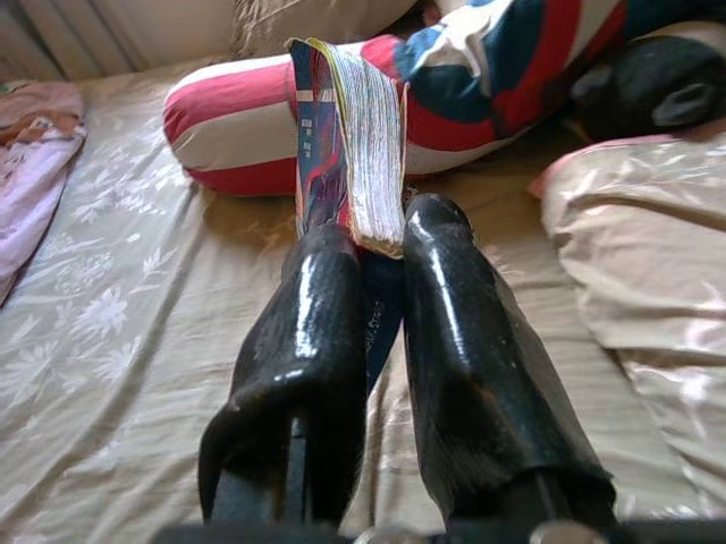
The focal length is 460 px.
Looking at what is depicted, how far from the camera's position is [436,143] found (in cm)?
61.1

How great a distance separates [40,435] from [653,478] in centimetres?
61.9

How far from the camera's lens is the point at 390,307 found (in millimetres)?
87

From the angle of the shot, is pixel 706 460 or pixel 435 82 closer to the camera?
pixel 706 460

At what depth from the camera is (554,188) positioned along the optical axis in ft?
1.814

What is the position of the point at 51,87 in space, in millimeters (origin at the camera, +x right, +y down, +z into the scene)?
(-771, -454, 1121)

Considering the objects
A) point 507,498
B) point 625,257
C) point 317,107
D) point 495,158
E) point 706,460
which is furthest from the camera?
point 495,158

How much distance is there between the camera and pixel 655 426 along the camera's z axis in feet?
1.293

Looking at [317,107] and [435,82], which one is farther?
[435,82]

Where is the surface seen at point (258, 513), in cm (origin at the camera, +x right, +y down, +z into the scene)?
(-1.4, 3.5, 6.3)

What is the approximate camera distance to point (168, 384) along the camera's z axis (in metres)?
0.530

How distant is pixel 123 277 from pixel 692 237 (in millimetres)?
721

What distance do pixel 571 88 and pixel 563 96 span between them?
0.044 ft

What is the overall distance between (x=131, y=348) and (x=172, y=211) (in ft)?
0.930

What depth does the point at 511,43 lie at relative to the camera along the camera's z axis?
57.1 cm

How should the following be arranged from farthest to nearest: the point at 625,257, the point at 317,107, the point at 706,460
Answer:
the point at 625,257
the point at 706,460
the point at 317,107

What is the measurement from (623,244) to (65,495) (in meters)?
0.617

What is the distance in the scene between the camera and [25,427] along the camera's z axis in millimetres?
520

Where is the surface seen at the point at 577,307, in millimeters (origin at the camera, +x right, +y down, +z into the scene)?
(243, 43, 500)

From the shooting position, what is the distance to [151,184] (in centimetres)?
84.6

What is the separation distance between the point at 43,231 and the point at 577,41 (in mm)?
888

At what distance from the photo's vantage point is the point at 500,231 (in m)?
0.606
